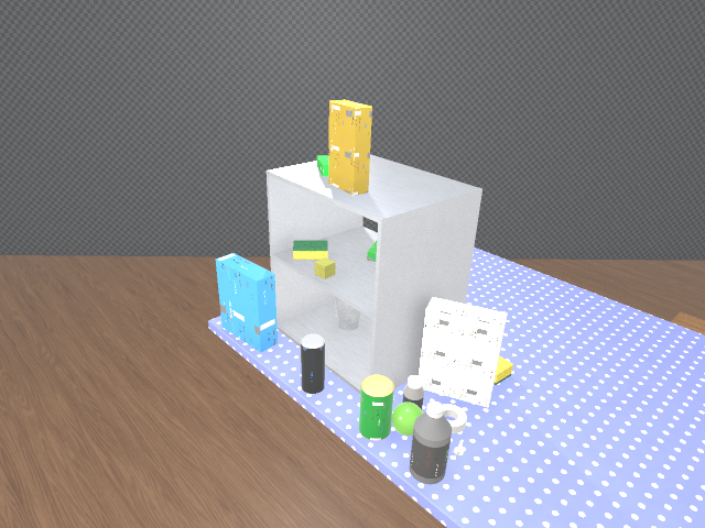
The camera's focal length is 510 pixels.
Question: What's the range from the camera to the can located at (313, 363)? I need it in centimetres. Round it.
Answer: About 111 centimetres

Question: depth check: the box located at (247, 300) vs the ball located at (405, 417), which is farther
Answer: The box

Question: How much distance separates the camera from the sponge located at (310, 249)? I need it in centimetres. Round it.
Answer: About 125 centimetres

